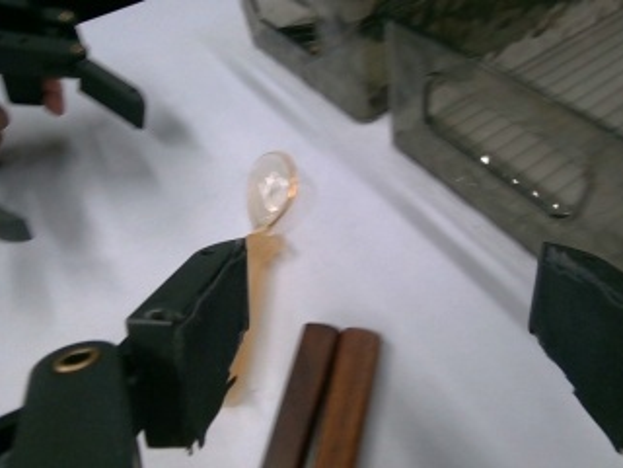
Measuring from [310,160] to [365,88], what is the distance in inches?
2.06

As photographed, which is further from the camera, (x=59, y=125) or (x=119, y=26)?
(x=119, y=26)

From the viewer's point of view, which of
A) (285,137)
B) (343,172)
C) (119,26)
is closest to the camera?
(343,172)

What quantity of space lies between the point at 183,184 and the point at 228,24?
19.7 cm

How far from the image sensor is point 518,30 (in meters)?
0.253

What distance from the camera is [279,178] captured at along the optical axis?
0.800ft

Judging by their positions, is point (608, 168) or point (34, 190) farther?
point (34, 190)

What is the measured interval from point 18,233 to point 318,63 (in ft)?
0.600

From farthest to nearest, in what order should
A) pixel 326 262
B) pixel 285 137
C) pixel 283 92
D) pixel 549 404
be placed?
pixel 283 92 > pixel 285 137 > pixel 326 262 > pixel 549 404

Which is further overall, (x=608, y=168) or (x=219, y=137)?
(x=219, y=137)

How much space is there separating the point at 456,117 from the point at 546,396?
16.5 cm

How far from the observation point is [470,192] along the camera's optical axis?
0.199 metres

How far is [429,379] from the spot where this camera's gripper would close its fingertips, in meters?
0.075

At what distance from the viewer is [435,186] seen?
219 millimetres

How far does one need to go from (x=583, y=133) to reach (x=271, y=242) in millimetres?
136

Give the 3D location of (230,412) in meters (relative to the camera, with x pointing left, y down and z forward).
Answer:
(0.031, 0.070, 0.169)

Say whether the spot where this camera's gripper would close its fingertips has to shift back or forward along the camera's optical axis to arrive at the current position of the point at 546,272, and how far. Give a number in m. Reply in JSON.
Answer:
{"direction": "back", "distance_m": 0.022}

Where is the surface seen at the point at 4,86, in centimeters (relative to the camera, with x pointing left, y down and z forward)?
(16.4, -7.9, 24.1)

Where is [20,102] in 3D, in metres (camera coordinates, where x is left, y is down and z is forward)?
(0.160, -0.073, 0.248)

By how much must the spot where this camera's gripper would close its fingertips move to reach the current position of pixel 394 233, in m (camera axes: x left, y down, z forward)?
(-0.022, -0.007, 0.095)

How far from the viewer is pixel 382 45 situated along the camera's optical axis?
228mm

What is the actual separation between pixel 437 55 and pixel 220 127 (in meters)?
0.161

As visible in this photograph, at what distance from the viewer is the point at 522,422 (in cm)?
14.5

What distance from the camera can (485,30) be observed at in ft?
0.787

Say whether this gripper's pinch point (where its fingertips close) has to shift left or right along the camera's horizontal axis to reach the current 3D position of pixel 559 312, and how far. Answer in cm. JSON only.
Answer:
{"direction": "right", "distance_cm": 3.3}

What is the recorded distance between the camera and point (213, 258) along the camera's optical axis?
8.7cm

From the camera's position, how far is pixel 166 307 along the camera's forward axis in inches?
2.71
